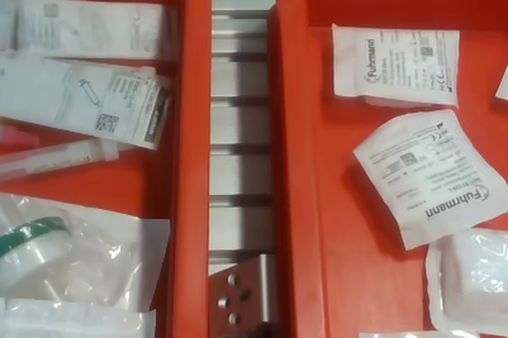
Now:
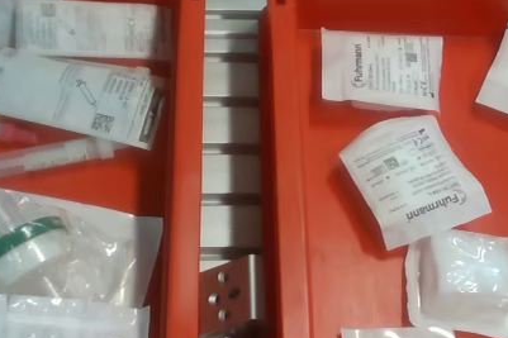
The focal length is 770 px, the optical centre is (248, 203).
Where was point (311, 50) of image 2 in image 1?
[321, 46]
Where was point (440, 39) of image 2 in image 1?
[456, 33]
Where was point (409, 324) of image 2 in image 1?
[432, 328]
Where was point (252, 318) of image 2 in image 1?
[265, 320]
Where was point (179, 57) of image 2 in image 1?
[185, 54]
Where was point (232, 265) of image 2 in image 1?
[243, 266]
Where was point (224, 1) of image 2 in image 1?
[232, 1]
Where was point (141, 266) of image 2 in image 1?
[147, 270]
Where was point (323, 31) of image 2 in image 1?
[334, 27]
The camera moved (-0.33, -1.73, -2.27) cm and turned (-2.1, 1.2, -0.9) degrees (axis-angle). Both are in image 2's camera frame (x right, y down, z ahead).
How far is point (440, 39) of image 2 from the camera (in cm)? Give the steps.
Match in image 1: (456, 33)
Lens distortion: small
Corrected for the turn = (456, 33) rotated by (2.1, -1.2, 0.9) degrees = (443, 7)
Disparity in y = 7 - 39 = -32 px
Pixels from centre = 7 - 203 = -196 px
Depth = (focal length * move down - pixels from centre * move ahead) / disparity = (770 * (-1.73) - (-196) * (-2.27)) / (-32) = (-1332.1 - 444.92) / (-32) = -1777.02 / (-32) = 55.5 cm
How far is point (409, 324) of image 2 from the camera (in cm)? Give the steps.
Match in image 1: (432, 328)
Lens distortion: small
Corrected for the turn = (432, 328) rotated by (2.1, -1.2, 0.9) degrees = (412, 301)
Disparity in y = 301 - 324 = -23 px
Pixels from centre = 301 - 203 = 98 px
Depth = (focal length * move down - pixels from centre * move ahead) / disparity = (770 * (-1.73) - 98 * (-2.27)) / (-23) = (-1332.1 - (-222.46)) / (-23) = -1109.64 / (-23) = 48.2 cm
